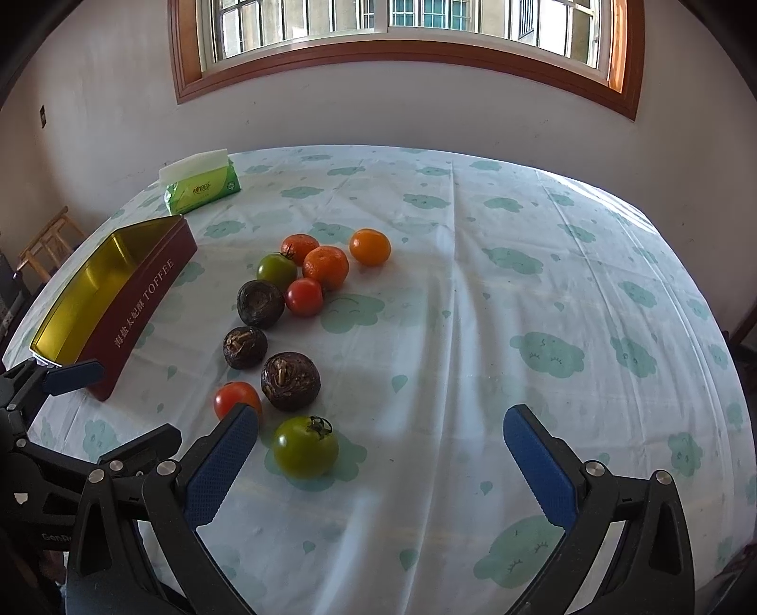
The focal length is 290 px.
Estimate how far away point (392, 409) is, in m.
0.185
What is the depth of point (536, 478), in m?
0.076
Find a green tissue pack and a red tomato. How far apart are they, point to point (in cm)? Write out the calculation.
Green tissue pack: at (198, 180), depth: about 37.7 cm
Red tomato: at (303, 297), depth: about 22.4 cm
Offset across the image: about 32.7 cm
Depth offset = 37.7 - 22.4 = 15.3 cm
Straight-line distance = sqrt(offset across the image^2 + depth offset^2) = sqrt(32.7^2 + 15.3^2) = 36.1 cm
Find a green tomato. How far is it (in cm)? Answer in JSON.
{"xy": [306, 445], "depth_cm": 13.7}
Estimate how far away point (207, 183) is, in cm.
38.7
